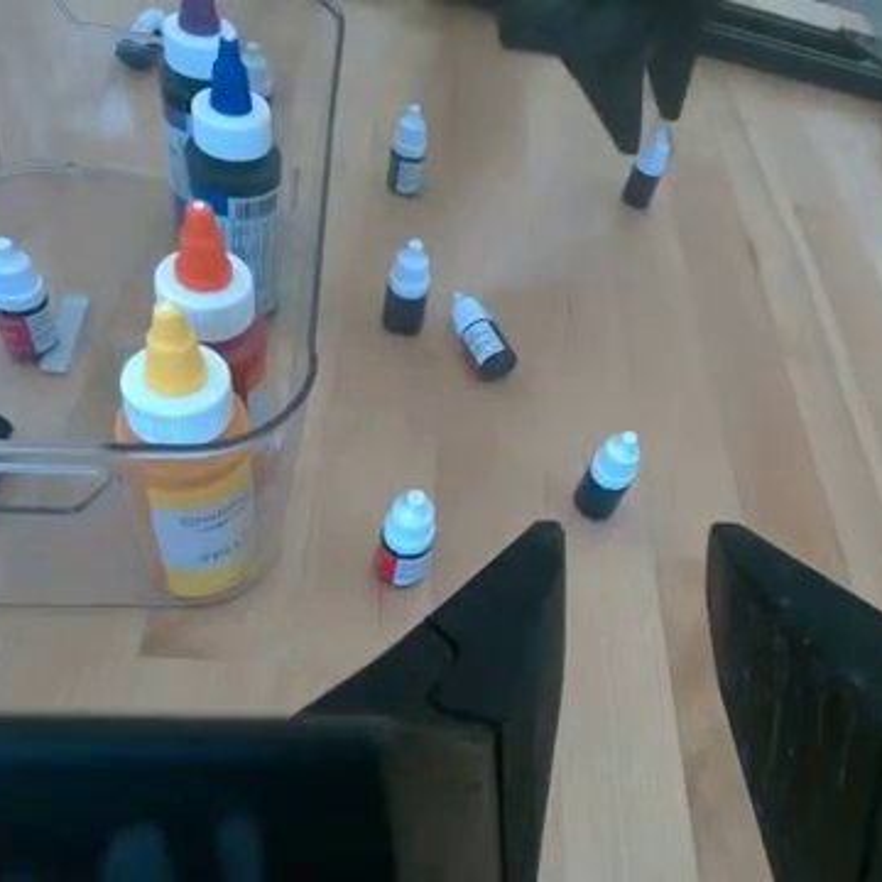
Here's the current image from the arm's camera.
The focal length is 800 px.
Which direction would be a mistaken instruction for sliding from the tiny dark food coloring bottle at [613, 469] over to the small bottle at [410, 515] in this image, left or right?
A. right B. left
A. right
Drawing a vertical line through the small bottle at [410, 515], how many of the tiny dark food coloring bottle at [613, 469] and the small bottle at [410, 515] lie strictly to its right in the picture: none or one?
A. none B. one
B. one
